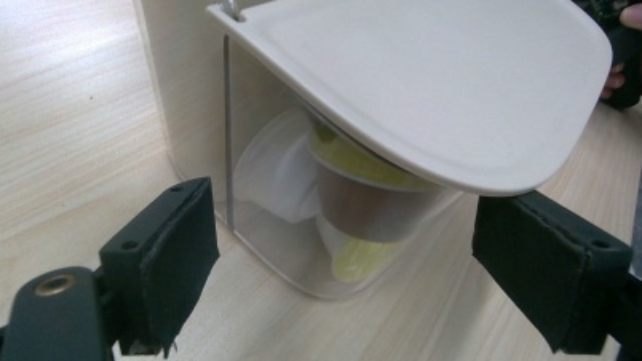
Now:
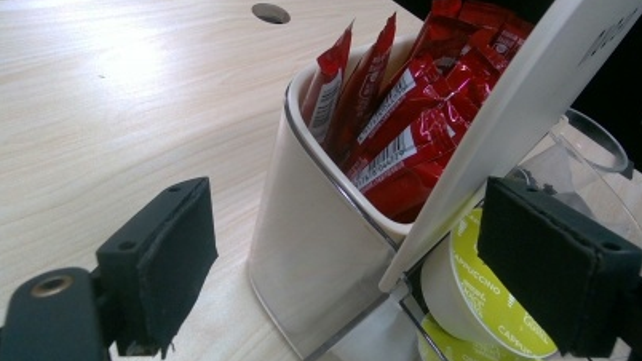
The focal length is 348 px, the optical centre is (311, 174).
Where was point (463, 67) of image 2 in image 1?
out of view
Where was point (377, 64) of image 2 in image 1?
out of view
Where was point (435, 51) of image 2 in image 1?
out of view
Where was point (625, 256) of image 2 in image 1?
on the gripper
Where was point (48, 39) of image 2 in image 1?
out of view
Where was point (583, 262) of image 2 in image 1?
on the gripper
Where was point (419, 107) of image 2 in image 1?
out of view
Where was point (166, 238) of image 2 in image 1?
on the gripper
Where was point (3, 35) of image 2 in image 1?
out of view
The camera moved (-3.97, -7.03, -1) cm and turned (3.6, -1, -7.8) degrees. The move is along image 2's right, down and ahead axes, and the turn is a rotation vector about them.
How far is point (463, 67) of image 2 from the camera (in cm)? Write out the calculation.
Same point in image 1: out of view, so can't triangulate
Depth by eye ≈ 16.0 cm
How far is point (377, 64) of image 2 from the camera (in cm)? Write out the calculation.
Same point in image 1: out of view, so can't triangulate
Depth by eye ≈ 12.9 cm
